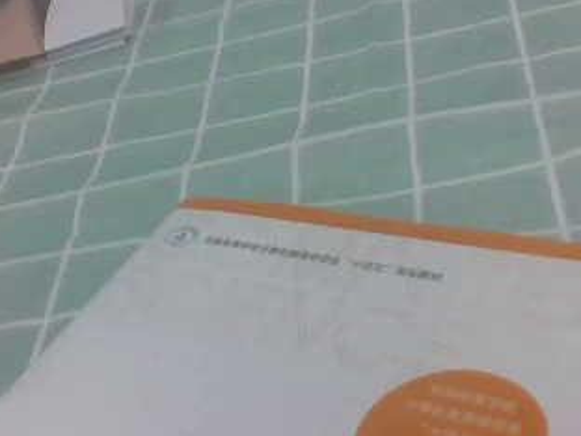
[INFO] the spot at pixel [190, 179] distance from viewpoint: 0.457 m.
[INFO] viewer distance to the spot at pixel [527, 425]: 0.290 m.
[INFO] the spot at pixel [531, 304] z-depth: 0.324 m.
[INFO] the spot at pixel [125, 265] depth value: 0.393 m.
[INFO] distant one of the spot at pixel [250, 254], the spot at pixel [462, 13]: The spot at pixel [462, 13].
